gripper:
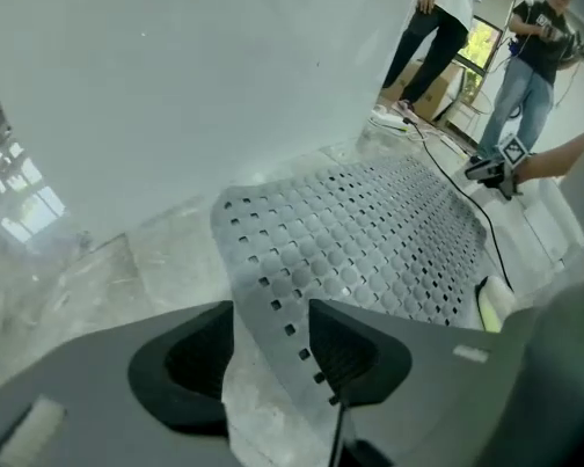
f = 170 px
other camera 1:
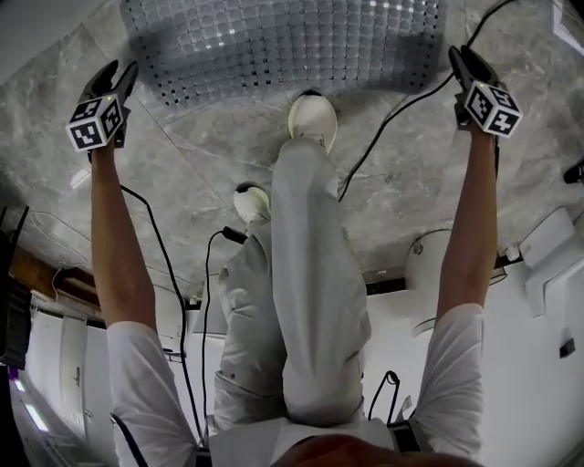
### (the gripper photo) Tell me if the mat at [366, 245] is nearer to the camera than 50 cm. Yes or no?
Yes

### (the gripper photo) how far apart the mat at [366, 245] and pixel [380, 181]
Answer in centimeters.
19.3 cm

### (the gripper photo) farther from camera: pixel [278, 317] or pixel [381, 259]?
Pixel [381, 259]

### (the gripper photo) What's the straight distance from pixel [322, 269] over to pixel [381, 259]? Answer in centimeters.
10.3 cm

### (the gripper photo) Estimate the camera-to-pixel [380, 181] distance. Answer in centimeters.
37.0 cm

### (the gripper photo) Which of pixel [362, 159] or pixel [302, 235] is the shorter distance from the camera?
Pixel [302, 235]

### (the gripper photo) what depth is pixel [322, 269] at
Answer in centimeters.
22.8 cm

